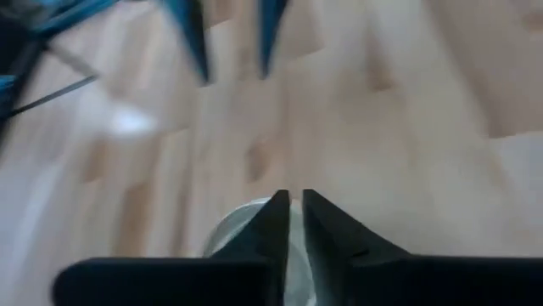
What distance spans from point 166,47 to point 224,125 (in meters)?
0.18

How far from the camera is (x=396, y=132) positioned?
0.19 metres

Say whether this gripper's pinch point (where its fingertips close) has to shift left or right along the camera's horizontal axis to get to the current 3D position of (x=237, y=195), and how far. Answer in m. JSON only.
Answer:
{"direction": "left", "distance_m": 0.038}

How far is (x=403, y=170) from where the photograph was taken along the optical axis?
6.90 inches

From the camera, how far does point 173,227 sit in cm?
23.2

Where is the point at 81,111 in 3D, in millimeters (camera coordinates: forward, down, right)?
(385, -62, -272)

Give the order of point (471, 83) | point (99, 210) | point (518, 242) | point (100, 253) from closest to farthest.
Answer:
point (518, 242)
point (471, 83)
point (100, 253)
point (99, 210)

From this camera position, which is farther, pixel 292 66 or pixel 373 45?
pixel 292 66

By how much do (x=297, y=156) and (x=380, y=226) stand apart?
0.253ft

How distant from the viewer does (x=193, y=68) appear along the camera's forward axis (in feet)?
1.04

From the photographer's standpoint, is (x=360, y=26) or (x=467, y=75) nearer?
(x=467, y=75)

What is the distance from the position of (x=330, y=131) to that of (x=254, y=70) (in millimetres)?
111

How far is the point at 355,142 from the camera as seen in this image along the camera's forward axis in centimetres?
19.7

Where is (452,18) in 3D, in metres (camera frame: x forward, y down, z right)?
(0.207, -0.104, 0.137)

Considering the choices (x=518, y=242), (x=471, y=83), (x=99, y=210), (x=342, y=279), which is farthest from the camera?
(x=99, y=210)

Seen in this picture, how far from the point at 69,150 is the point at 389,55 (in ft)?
1.28

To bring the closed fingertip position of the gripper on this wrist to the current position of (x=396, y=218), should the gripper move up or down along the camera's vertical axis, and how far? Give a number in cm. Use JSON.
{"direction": "down", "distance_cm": 1.9}

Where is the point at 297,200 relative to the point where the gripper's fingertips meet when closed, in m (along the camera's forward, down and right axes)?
(0.087, 0.013, 0.007)

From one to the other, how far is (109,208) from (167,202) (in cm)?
7.7

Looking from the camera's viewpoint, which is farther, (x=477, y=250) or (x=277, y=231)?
(x=477, y=250)

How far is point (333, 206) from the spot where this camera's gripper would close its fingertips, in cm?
2.3

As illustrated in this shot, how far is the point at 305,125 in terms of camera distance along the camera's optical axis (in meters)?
0.22

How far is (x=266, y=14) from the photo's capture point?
0.575 feet

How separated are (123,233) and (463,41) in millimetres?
321

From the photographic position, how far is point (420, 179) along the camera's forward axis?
169mm

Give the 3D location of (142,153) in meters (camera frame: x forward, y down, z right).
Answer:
(0.290, -0.002, -0.138)

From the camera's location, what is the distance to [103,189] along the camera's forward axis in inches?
11.44
